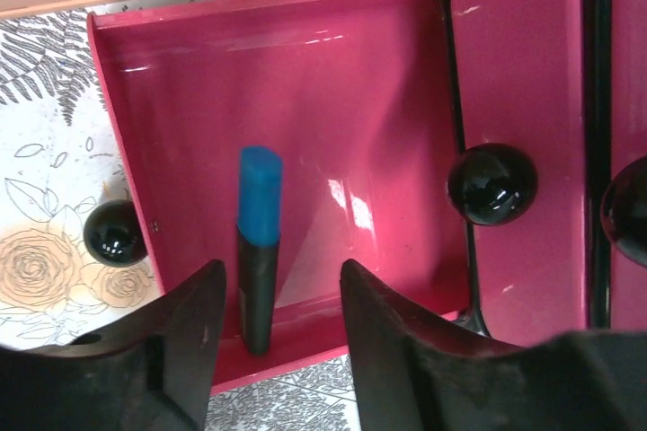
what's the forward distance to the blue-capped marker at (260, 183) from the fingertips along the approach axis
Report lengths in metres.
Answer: About 0.024 metres along the axis.
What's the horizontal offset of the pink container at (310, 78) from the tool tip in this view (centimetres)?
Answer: 1.4 centimetres to the right, approximately.
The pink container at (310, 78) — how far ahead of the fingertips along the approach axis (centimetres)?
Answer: 10.3 centimetres from the fingertips.
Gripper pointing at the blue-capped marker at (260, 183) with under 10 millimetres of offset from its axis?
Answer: No.
